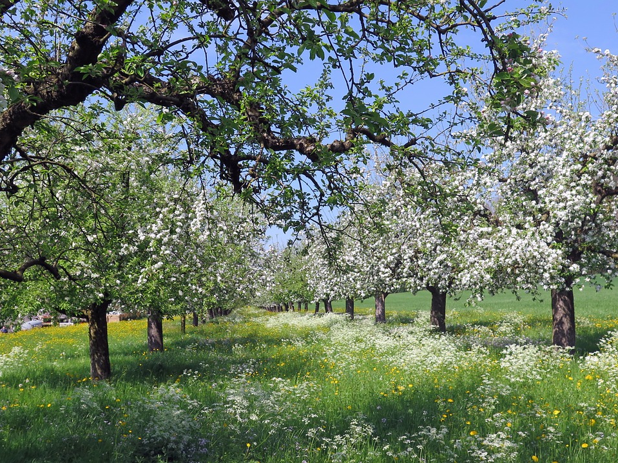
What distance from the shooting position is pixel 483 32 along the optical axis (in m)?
4.29

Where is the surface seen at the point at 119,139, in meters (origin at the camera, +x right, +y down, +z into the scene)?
(-3.17, -1.54, 7.59)

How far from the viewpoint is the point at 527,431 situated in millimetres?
7439

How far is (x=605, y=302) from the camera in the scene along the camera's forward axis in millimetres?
42711

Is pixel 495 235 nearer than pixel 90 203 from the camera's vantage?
No

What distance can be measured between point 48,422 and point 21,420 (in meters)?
0.69

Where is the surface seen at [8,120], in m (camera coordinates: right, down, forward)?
(-3.46, -1.28, 5.26)

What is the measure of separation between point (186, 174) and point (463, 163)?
3869mm

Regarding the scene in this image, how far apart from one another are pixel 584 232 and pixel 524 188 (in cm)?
229

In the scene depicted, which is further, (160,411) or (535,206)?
(535,206)

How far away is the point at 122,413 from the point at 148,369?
23.3ft

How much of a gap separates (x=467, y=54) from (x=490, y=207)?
46.0 feet

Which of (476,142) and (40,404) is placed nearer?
(476,142)

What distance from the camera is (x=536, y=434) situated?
7.46m

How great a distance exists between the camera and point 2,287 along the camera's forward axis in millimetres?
11586

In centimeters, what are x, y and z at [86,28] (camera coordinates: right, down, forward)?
(-242, -221, 494)

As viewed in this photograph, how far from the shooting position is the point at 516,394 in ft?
31.6

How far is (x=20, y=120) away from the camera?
5.26m

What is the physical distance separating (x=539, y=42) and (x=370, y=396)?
12.2 metres

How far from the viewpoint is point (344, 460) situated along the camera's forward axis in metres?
6.50

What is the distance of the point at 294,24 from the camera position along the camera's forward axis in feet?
12.5

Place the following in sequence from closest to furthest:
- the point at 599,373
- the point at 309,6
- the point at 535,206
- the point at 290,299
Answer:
the point at 309,6, the point at 599,373, the point at 535,206, the point at 290,299

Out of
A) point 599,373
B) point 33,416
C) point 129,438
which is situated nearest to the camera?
point 129,438
